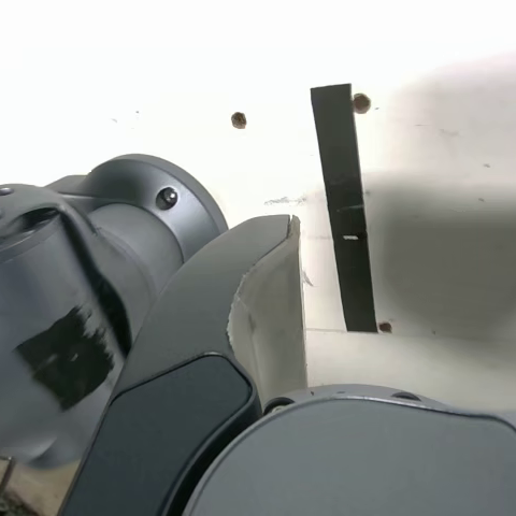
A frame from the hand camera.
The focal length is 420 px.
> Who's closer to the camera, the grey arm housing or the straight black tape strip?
the grey arm housing
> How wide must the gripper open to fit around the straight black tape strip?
around 0.8 inches
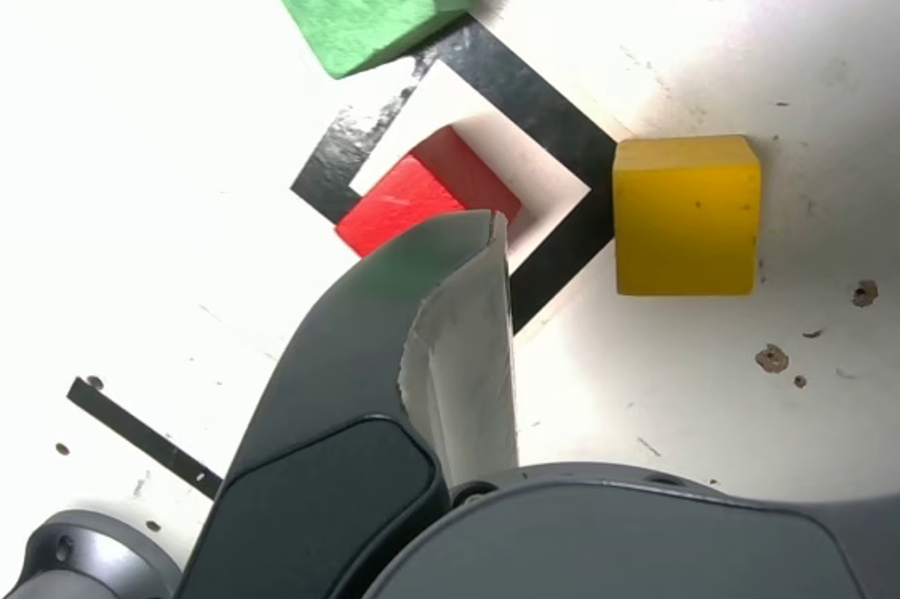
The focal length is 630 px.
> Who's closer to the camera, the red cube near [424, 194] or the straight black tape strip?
the red cube
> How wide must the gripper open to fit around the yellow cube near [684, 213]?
around 1.6 inches
